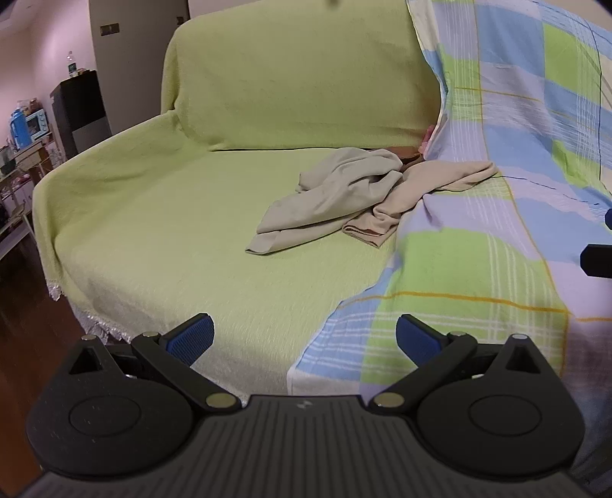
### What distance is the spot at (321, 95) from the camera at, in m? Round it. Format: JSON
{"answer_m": 0.63}

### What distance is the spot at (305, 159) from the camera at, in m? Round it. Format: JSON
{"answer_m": 0.66}

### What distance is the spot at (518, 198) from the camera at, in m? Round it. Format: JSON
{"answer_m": 0.30}

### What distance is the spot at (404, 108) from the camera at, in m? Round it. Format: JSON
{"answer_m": 0.56}

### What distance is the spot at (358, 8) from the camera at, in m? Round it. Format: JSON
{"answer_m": 0.49}

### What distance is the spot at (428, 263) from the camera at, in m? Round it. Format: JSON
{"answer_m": 0.21}

